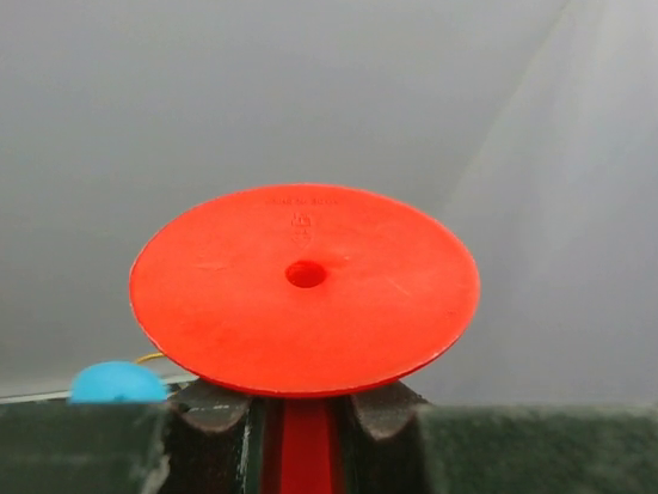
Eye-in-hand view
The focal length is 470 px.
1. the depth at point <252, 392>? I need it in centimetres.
About 8.0 centimetres from the camera.
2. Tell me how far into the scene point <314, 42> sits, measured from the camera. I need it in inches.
The camera is 25.2 inches from point <314, 42>.
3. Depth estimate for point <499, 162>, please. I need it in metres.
I'd say 0.867 metres.
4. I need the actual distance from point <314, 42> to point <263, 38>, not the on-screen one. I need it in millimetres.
That's roughly 75 millimetres.
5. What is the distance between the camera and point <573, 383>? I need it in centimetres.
Roughly 72.3 centimetres from the viewpoint.
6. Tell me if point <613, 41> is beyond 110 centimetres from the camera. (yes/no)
no
